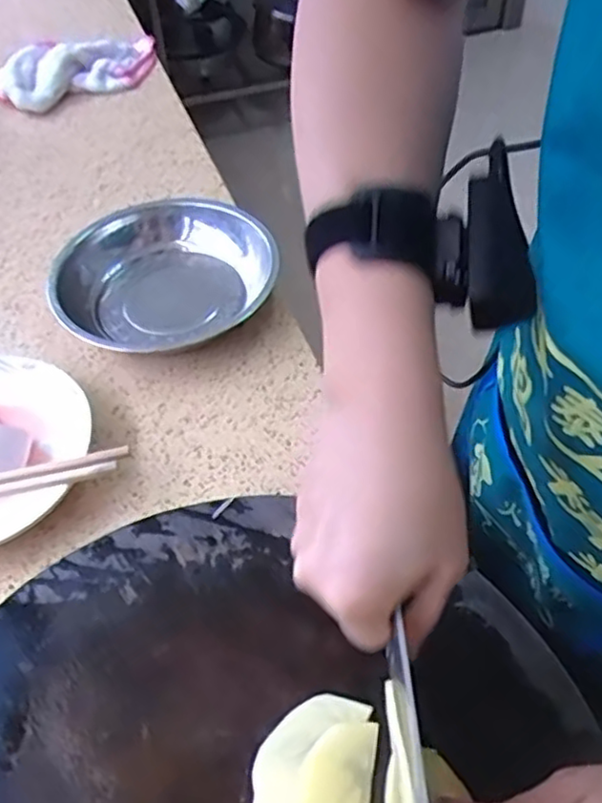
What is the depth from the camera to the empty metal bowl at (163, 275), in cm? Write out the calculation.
Edge pixels: (47, 300), (278, 254)
Physical size across the view ~ 21.3 cm
Size in the image = sqrt((278 - 47)**2 + (300 - 254)**2) = 236 px
Focal length ~ 680 px
Distance from the camera = focal length * physical size / size in the image = 680 * 21.3 / 236 = 61.4 cm
